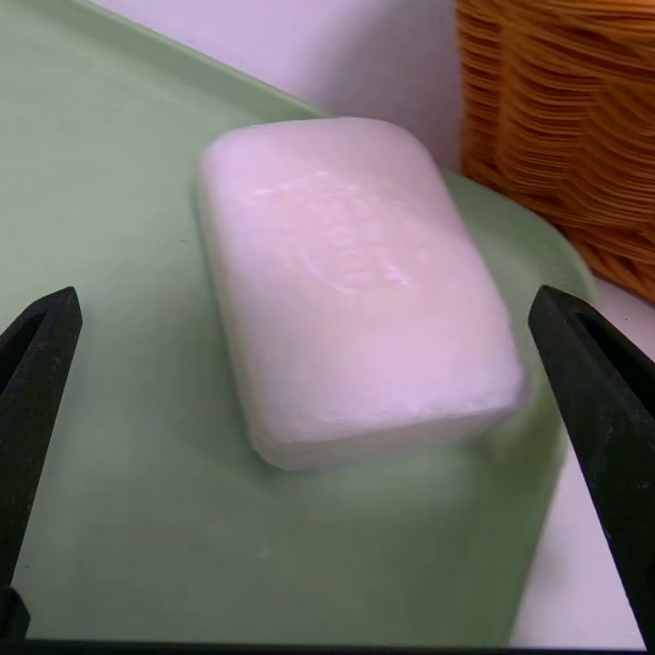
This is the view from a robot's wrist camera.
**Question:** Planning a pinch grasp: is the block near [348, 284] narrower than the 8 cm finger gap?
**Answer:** yep

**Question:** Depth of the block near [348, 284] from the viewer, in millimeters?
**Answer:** 126 mm

